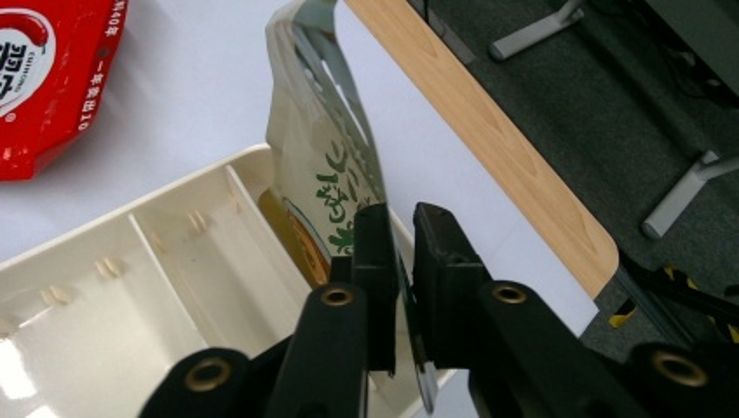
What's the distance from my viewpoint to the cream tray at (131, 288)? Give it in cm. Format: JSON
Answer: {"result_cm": 20.8}
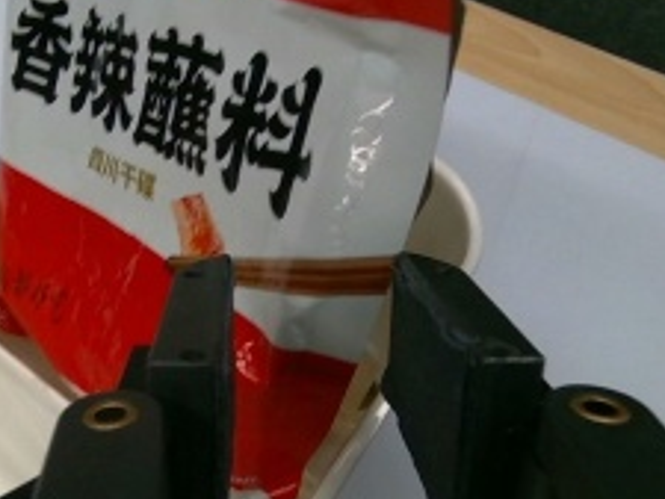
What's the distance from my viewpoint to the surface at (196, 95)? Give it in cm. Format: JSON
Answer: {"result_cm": 13.2}
